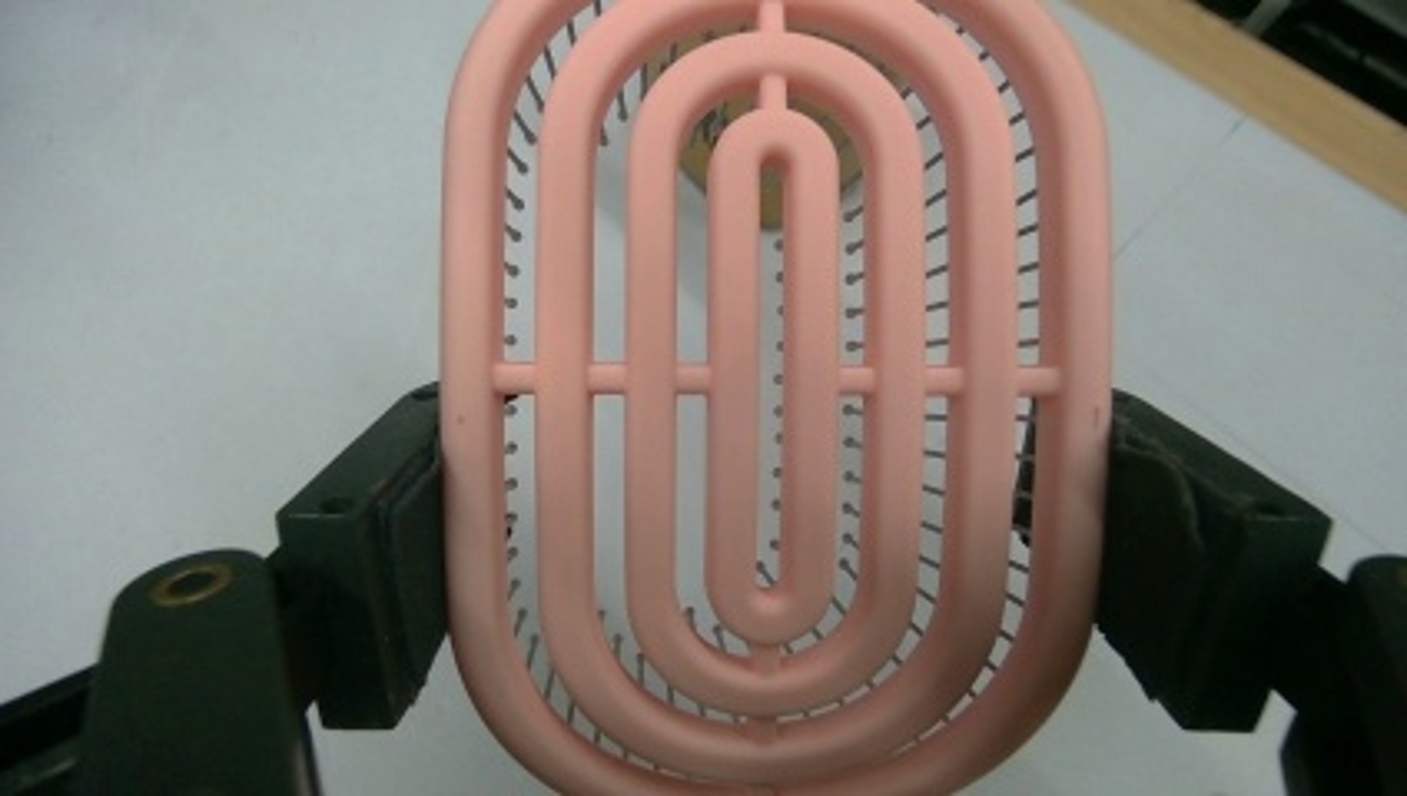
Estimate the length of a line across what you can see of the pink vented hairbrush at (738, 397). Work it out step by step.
True span ≈ 6.5 cm
Opposite edges: (443, 397), (1110, 397)
Span in pixels = 1110 - 443 = 667 px
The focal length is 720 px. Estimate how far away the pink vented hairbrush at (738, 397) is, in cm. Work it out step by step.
Distance = focal length * true span / span in pixels = 720 * 6.5 / 667 = 7.0 cm
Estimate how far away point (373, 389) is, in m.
0.195
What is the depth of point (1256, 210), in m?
0.271
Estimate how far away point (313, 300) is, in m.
0.206
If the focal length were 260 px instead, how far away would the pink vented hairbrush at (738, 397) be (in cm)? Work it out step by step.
Distance = focal length * true span / span in pixels = 260 * 6.5 / 667 = 2.5 cm
